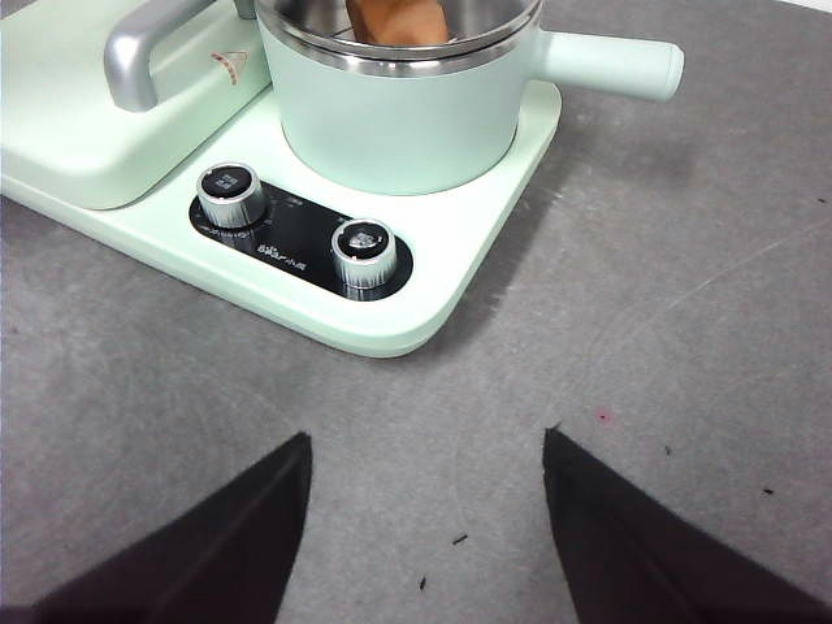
Question: How much should the claw move across and up or down to aim at the lid at 85,152?
Answer: Left 182 millimeters; up 37 millimeters.

Question: What is the depth gap between the gripper fingertips and the lid at 85,152, along the approach direction only?
Answer: 219 millimeters.

